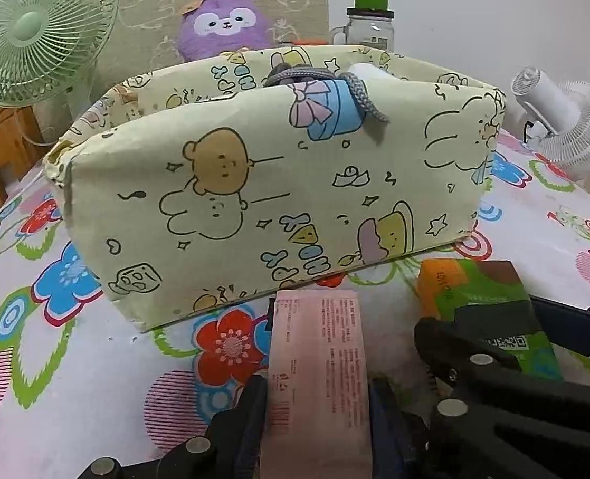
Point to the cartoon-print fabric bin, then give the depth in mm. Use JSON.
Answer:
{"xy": [289, 185], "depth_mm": 116}

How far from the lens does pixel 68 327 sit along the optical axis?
153 millimetres

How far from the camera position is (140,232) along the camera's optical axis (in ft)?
0.35

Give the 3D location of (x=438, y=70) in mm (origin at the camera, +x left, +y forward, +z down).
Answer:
(-80, 159, -103)

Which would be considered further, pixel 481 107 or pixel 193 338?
pixel 193 338

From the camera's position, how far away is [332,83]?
10.1cm

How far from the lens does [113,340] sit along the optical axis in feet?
0.48

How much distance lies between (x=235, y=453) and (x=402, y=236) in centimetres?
12.6

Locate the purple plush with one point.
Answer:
[226,25]

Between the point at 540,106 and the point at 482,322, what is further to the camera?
the point at 540,106

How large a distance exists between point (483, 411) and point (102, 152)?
12.2cm

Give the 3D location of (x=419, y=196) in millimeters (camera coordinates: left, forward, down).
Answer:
(-56, 140, -21)

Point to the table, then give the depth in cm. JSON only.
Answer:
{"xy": [47, 396], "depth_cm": 11.9}

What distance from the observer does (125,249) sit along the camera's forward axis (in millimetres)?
108

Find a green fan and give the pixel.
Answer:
(39, 32)

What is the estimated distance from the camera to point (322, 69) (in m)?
0.16

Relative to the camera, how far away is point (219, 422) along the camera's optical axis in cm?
8.1

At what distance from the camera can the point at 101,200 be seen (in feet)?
0.30

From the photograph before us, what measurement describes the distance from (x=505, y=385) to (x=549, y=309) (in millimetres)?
79

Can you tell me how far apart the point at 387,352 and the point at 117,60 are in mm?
609

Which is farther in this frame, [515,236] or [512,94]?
[512,94]
